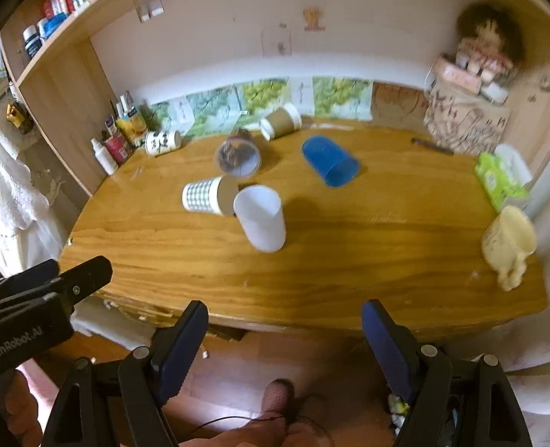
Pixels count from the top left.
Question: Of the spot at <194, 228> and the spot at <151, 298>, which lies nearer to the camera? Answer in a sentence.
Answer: Between the spot at <151, 298> and the spot at <194, 228>, the nearer to the camera turns out to be the spot at <151, 298>.

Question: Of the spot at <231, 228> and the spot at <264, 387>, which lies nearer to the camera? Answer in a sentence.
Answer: Between the spot at <264, 387> and the spot at <231, 228>, the nearer to the camera turns out to be the spot at <231, 228>.

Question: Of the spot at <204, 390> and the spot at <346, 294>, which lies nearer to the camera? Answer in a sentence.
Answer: Between the spot at <346, 294> and the spot at <204, 390>, the nearer to the camera turns out to be the spot at <346, 294>.

